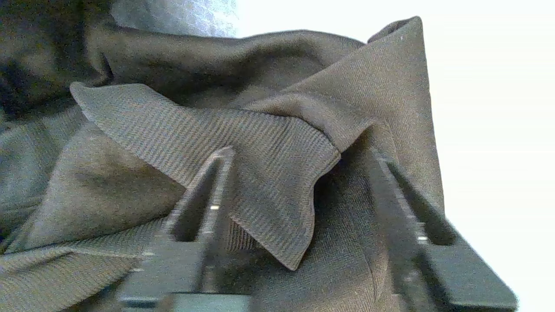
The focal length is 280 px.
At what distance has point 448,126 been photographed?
0.593ft

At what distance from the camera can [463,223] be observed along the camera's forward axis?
19.5cm

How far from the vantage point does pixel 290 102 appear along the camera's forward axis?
11.8cm

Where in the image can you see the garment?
[173,121]

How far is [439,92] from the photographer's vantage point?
0.174 metres

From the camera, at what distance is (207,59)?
0.149m
